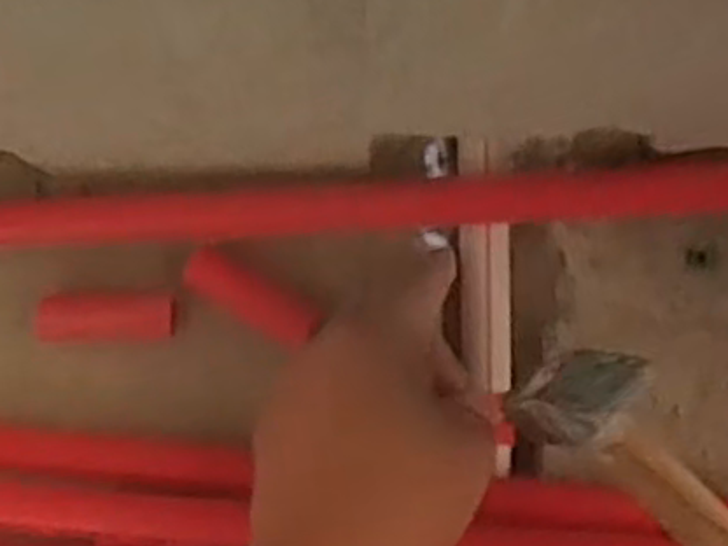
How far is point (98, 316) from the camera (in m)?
0.49
